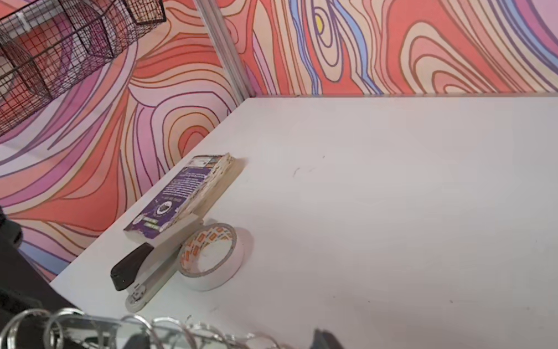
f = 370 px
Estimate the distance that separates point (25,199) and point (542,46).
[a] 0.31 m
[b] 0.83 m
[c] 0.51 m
b
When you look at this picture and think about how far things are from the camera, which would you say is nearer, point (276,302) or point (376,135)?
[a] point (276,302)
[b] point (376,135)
a
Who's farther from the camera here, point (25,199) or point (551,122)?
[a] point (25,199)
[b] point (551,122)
a
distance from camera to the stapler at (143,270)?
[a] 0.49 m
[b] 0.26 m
a
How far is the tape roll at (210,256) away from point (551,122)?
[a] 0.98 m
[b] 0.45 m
b
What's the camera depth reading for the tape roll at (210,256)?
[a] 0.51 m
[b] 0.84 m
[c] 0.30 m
a
